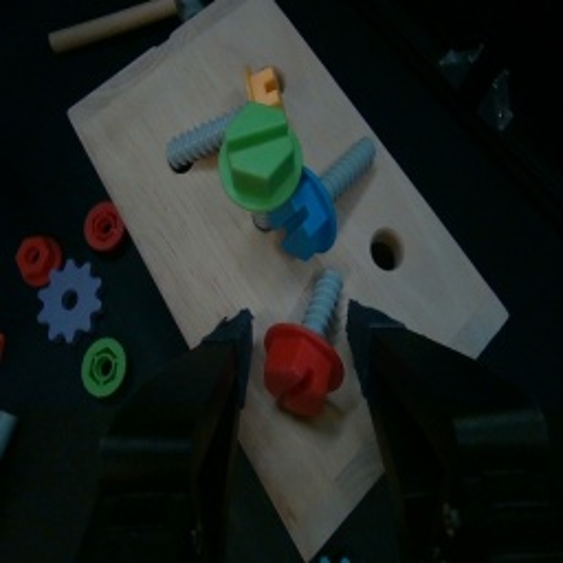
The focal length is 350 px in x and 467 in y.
Relative to the camera, the point at (34, 357) sits at a depth of 26.3 cm.
Seen from the camera, the point at (67, 478) lies at a depth of 24.3 cm.
The distance of the point at (390, 106) from the point at (36, 80) is about 32.7 cm.
The distance from the camera to the point at (390, 106) comes out to 30.4 cm.
Relative to the camera, the point at (25, 476) sits at a depth of 24.3 cm.
As far as I can tell, the point at (546, 236) is 27.7 cm from the camera.
The range from the camera to the point at (36, 80) is 31.9 cm.
The depth of the point at (168, 324) is 27.0 cm.
